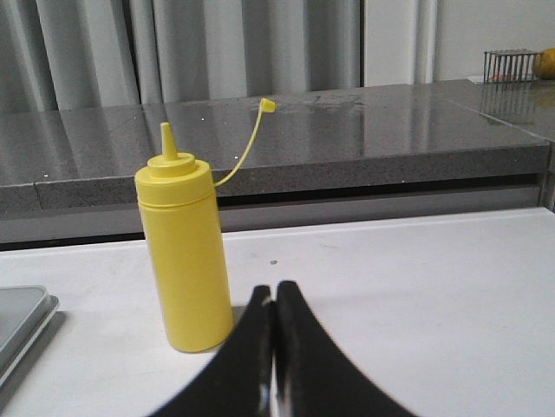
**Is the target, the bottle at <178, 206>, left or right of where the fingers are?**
left

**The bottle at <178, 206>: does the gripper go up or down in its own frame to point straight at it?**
down

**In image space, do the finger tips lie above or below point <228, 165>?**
below

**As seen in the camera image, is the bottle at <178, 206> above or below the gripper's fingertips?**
above

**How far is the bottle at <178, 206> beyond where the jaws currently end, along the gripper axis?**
8.1 inches

